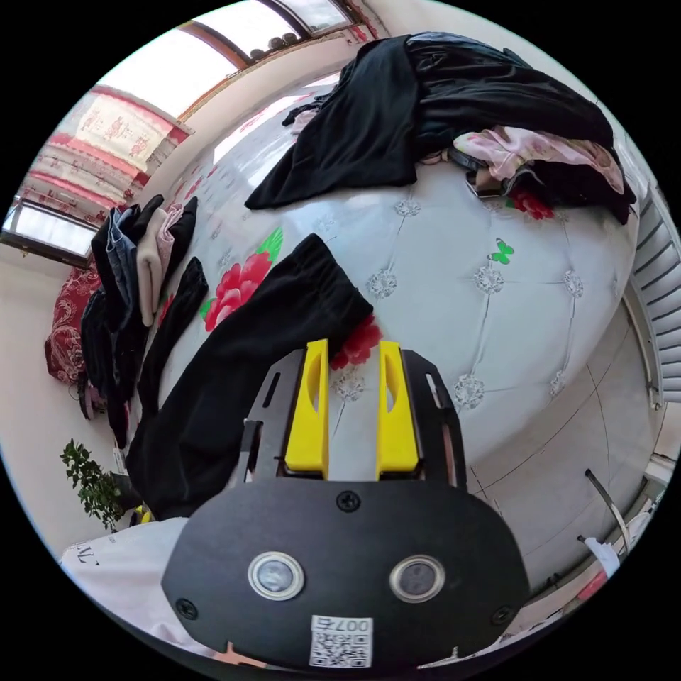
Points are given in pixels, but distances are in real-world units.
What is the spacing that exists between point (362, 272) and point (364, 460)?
213mm

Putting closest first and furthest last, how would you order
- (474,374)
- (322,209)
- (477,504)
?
1. (477,504)
2. (474,374)
3. (322,209)

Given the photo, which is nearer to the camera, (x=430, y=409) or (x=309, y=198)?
(x=430, y=409)

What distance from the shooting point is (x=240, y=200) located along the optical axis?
0.38 m

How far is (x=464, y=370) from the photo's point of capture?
0.17 meters

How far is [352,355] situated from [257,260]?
23.5 centimetres

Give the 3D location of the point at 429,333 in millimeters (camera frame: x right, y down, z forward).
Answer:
(87, -14, 189)

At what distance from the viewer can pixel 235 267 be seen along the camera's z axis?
1.072 ft

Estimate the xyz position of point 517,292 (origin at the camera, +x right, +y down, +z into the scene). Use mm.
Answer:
(184, -58, 156)

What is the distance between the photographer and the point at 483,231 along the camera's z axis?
0.580 feet

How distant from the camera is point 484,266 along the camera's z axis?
0.17m

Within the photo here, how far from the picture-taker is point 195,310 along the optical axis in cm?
36.1

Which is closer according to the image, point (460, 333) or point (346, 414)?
point (460, 333)

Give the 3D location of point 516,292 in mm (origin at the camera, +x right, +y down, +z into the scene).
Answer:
(182, -58, 157)

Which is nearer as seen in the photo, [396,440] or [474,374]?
[396,440]

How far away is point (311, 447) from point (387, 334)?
0.16m

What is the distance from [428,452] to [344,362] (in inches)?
6.35

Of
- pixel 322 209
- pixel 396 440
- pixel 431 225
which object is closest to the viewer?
pixel 396 440

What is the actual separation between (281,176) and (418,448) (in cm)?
46.4

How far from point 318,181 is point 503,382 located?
1.257 ft

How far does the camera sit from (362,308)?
0.20 m

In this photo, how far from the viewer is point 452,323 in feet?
0.59

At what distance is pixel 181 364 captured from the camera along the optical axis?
1.192 feet
